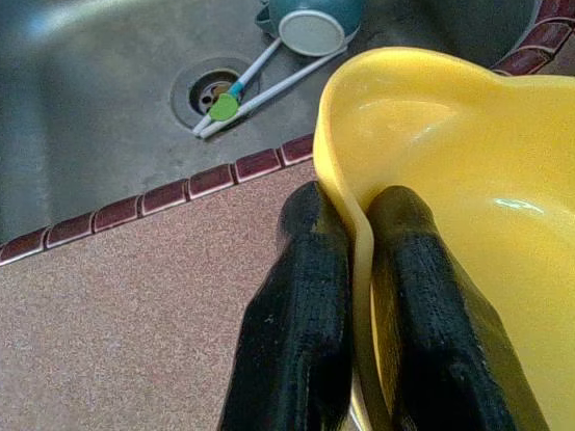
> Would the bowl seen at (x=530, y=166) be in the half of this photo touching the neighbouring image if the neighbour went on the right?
Yes
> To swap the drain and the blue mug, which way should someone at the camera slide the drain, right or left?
Right
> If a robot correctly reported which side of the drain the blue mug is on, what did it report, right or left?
Right
